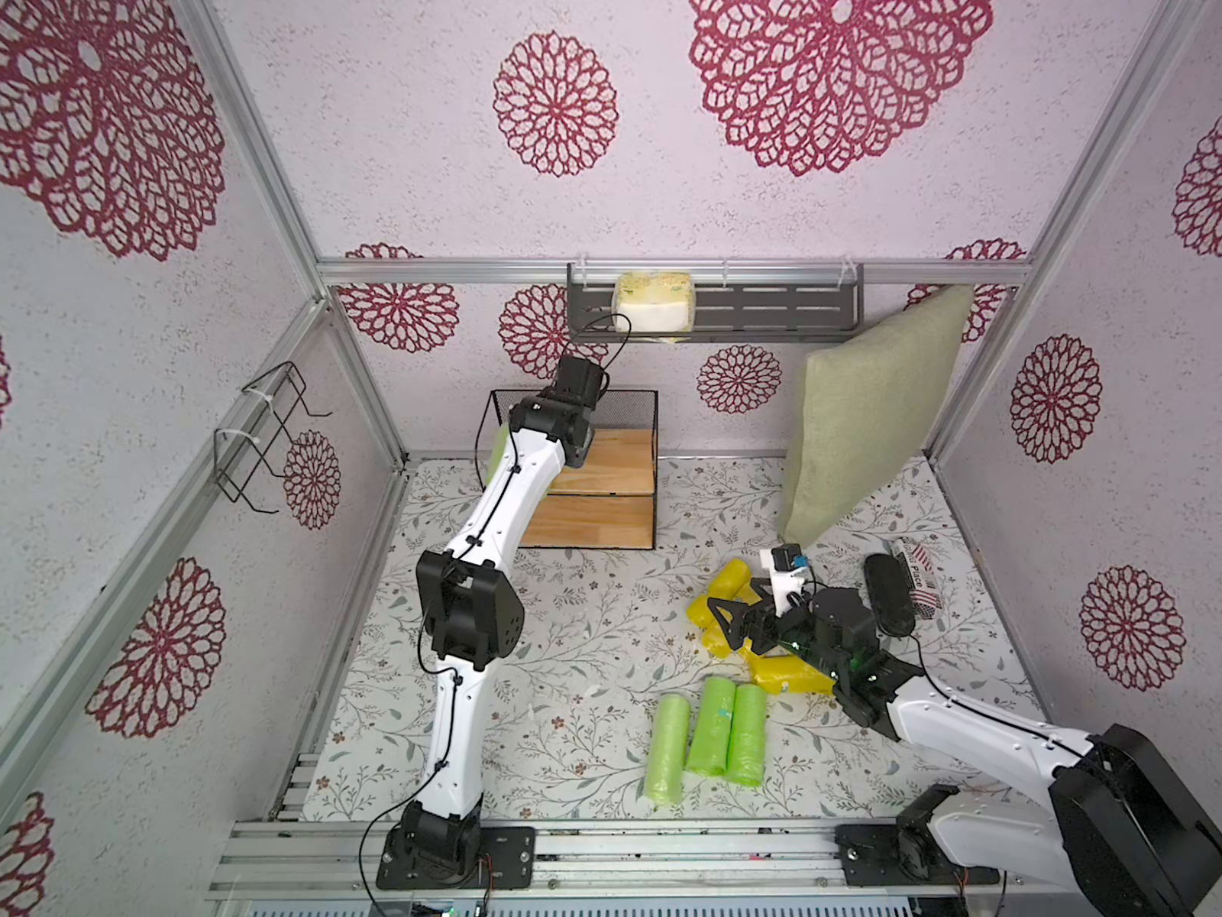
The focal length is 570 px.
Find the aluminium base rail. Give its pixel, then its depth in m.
(570, 858), 0.767 m
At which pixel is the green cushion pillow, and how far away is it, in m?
(871, 396), 0.859 m
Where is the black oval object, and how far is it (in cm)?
(893, 571), 103.3 cm
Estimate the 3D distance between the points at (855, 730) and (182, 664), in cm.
91.7
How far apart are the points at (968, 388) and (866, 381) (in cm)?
41.9
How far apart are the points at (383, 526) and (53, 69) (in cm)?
77.2
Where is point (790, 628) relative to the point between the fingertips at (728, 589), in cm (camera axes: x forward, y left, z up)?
-10.6, -6.3, -3.5
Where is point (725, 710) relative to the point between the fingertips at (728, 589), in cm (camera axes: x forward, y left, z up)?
0.6, 0.5, -18.0
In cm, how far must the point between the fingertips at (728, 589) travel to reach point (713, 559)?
23.0
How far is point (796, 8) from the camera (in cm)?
70.4
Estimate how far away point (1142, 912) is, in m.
0.417
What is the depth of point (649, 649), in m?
0.951
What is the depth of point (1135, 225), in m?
0.775
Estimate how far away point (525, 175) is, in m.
0.847
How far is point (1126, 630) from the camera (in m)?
0.803
